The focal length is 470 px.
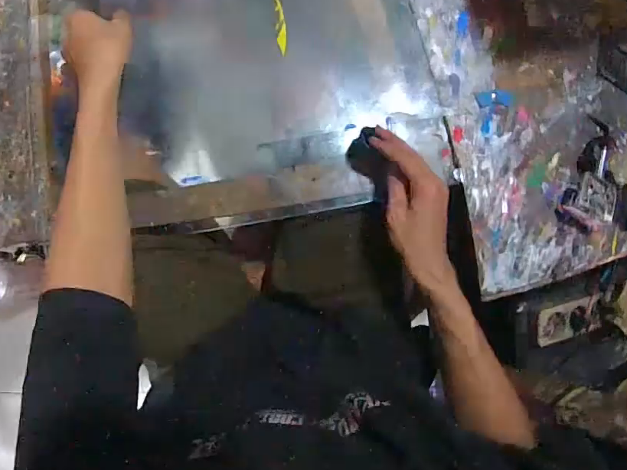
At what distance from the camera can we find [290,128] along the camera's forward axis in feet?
1.686

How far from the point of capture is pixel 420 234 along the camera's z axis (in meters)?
0.448

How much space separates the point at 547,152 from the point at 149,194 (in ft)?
1.585

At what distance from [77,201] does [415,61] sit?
402 mm

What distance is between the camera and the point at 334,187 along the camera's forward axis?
0.520 metres

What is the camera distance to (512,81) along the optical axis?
1.723ft

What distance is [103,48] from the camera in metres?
0.399

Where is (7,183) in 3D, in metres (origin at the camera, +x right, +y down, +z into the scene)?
(-0.370, -0.057, 0.484)

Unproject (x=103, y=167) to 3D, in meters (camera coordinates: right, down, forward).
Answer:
(-0.184, -0.058, 0.383)

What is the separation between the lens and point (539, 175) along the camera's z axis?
1.702 feet

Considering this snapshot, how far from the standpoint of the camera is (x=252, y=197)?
1.714 feet

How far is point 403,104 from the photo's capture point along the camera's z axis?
520 mm

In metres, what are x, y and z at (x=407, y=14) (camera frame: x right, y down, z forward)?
(0.127, -0.257, 0.520)

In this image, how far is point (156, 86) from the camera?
51.5 cm
